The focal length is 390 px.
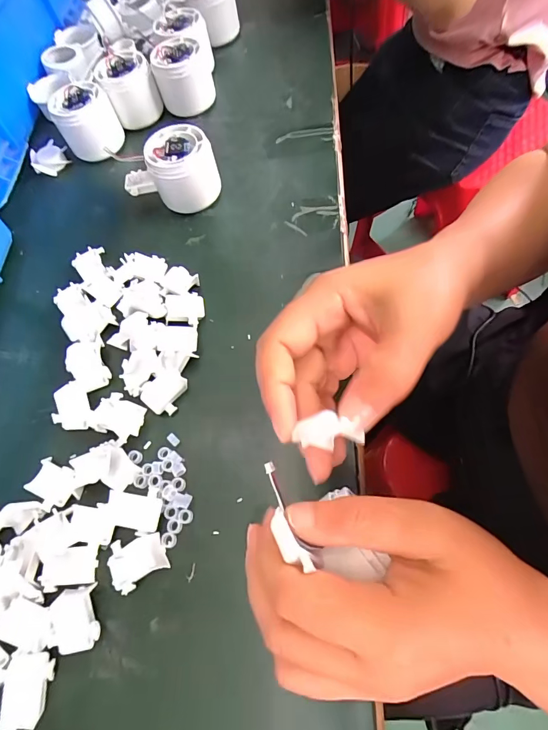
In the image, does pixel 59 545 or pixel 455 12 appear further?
pixel 455 12

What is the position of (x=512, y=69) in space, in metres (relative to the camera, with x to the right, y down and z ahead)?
(0.352, -0.436, 0.575)

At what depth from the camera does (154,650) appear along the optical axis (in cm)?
22.5

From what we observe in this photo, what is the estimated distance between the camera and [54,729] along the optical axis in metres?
0.22

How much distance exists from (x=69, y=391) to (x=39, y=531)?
0.10 m

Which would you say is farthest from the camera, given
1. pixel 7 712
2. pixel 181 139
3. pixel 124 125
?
pixel 124 125

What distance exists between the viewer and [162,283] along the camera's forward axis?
32.6 cm

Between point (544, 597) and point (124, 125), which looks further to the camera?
point (124, 125)

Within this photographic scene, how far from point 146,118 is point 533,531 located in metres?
0.54

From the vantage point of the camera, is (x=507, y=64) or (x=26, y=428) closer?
(x=26, y=428)

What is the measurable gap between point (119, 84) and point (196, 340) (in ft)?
0.96

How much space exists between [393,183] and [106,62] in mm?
544

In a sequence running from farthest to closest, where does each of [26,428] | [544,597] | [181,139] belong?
[181,139] → [26,428] → [544,597]

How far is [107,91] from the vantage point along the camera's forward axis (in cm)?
38.9

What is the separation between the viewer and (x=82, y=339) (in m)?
0.31

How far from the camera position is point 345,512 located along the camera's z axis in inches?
6.66

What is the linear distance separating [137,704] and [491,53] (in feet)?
2.69

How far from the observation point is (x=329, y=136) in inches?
15.23

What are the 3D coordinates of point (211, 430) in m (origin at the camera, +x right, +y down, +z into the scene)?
(-0.045, 0.047, 0.278)

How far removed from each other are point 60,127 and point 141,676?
463mm

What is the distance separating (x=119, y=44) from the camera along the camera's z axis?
494 mm

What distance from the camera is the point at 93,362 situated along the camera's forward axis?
297 millimetres

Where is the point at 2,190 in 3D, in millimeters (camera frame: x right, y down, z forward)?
(-267, -172, 384)
